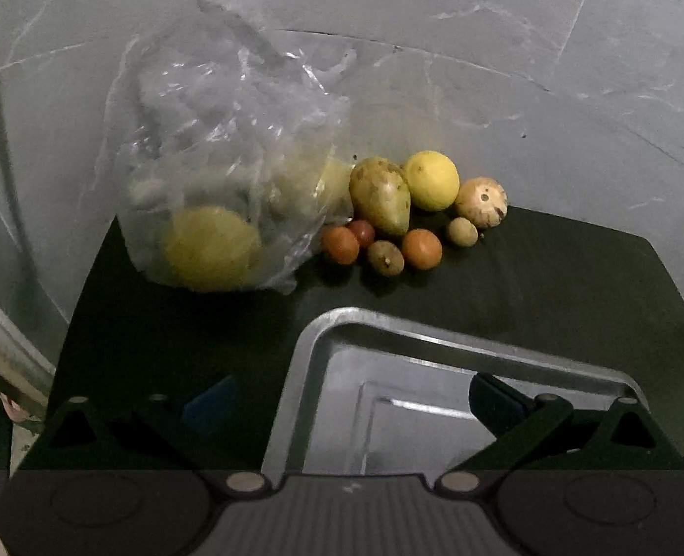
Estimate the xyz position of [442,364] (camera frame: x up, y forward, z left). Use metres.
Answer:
(-0.058, 0.240, -0.068)

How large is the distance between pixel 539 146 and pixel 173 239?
0.343m

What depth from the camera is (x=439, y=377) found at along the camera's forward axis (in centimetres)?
23.3

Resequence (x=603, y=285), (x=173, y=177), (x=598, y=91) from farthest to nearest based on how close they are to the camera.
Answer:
(x=603, y=285), (x=598, y=91), (x=173, y=177)

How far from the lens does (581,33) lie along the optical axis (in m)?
0.221

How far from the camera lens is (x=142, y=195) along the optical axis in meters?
0.214

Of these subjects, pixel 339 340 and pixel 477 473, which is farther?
pixel 339 340

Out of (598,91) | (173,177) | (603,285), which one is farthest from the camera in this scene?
(603,285)

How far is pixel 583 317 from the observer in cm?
29.3

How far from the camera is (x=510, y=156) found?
1.090 feet

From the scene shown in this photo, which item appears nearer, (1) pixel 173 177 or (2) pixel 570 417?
(2) pixel 570 417

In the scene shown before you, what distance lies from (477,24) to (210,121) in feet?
0.714

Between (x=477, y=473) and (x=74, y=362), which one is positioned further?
(x=74, y=362)

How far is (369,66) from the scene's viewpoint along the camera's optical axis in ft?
0.862

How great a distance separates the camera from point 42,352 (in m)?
0.448

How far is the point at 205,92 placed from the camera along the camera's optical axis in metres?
0.199

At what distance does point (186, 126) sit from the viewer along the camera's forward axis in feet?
0.663

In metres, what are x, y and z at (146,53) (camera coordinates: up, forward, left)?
(0.182, 0.227, 0.159)

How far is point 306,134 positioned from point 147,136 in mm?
133

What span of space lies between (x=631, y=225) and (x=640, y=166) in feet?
0.362

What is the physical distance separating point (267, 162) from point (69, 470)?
19.1 cm

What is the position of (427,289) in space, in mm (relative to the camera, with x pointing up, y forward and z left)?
(-9, 282, -66)

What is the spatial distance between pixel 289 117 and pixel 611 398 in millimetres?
328
